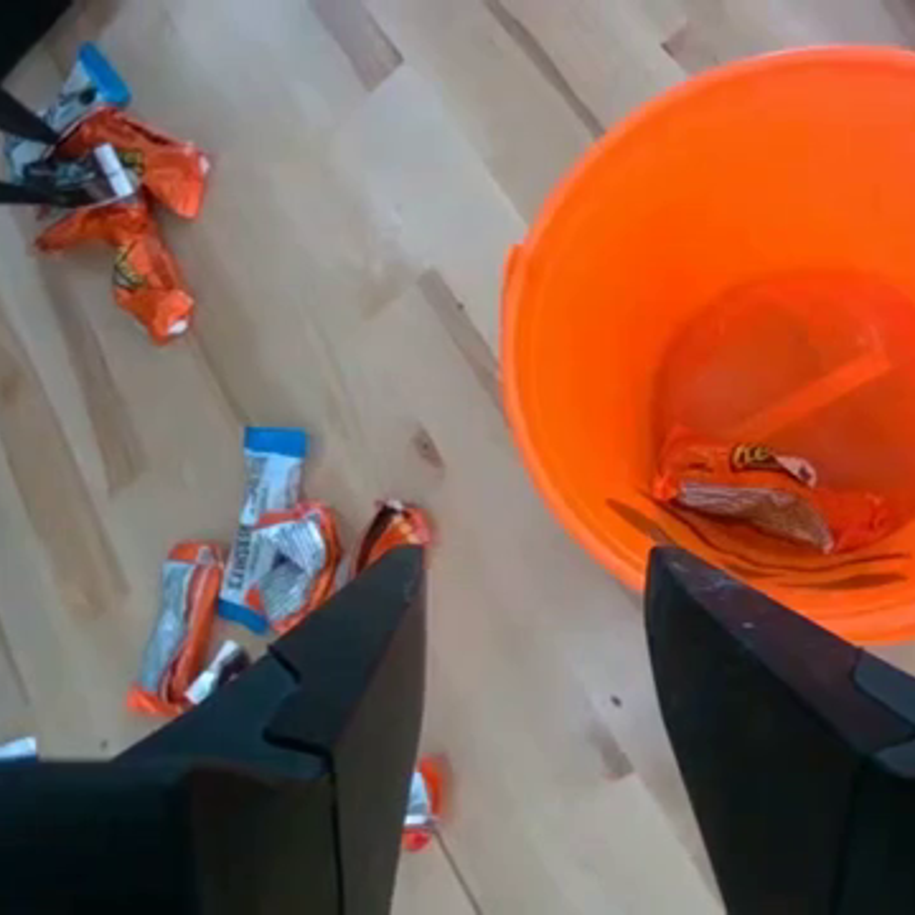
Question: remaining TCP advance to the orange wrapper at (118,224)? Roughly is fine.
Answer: About 14 inches

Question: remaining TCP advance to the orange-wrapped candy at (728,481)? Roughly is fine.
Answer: About 7 inches

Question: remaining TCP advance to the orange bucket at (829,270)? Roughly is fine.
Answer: About 8 inches

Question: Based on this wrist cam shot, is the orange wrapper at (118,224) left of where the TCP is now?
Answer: Yes

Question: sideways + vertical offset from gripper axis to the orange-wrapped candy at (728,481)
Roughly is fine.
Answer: Right by 3 inches; down by 2 inches

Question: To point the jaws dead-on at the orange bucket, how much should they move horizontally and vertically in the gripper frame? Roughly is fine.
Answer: Right by 4 inches; up by 1 inch

